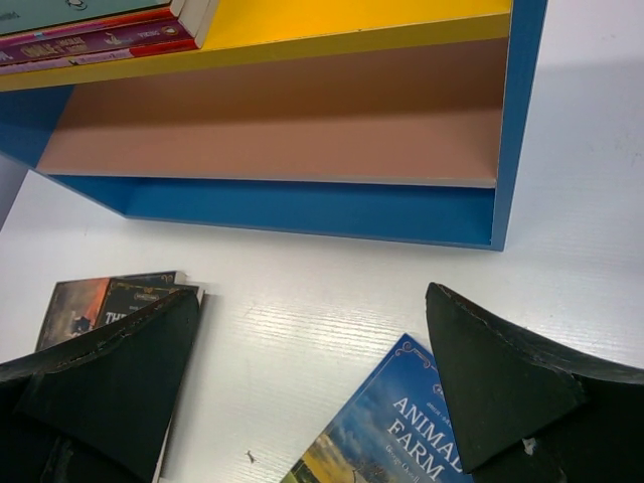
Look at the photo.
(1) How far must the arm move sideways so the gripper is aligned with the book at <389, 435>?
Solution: About 6.3 centimetres right, I think.
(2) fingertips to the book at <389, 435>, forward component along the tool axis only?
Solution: 1.2 centimetres along the approach axis.
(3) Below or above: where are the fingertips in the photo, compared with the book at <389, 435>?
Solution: The fingertips appear above the book at <389, 435> in the photo.
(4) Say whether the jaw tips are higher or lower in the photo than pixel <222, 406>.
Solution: The jaw tips are higher in the photo.
